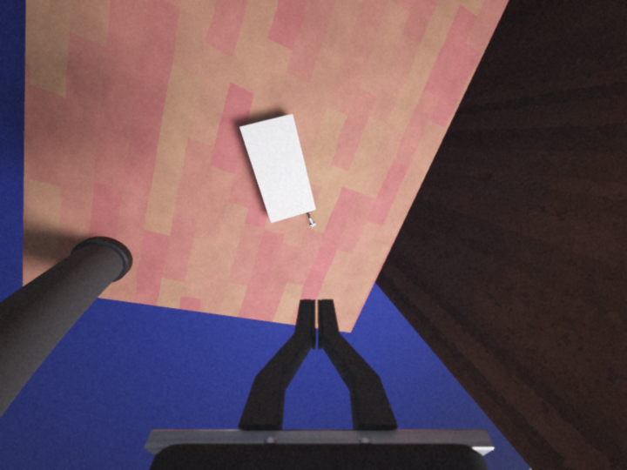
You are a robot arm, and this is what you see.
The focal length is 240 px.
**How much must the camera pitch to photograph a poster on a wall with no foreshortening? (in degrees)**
65°

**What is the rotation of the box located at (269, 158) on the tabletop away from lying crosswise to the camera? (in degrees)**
77°

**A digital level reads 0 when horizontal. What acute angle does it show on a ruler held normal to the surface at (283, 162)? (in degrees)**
90°

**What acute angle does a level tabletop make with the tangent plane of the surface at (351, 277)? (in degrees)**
0°

